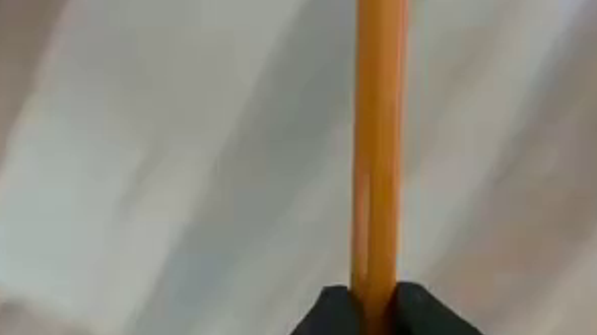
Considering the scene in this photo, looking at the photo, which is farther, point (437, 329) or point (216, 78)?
point (216, 78)

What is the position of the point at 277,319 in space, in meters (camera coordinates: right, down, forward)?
(-0.005, 0.039, 0.165)

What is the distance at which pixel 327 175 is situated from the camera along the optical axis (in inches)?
6.05

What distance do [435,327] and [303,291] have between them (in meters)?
0.078

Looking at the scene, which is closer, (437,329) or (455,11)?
(437,329)

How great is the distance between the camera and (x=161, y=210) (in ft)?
0.516

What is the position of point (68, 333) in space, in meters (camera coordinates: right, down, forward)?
(-0.059, 0.043, 0.168)

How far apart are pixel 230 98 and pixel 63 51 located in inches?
1.50

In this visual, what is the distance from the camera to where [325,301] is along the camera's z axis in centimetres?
9.9

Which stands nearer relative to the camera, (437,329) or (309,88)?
(437,329)

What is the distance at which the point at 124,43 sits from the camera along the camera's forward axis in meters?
0.147

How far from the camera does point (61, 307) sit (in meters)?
0.166

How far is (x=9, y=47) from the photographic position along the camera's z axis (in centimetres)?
14.7

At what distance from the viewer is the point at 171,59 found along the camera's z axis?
0.147 meters

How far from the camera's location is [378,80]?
0.094m

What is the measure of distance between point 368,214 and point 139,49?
0.246 ft

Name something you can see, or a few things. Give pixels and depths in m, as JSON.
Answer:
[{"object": "orange-yellow pencil", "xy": [382, 74], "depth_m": 0.094}]

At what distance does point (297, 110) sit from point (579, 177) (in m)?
0.067
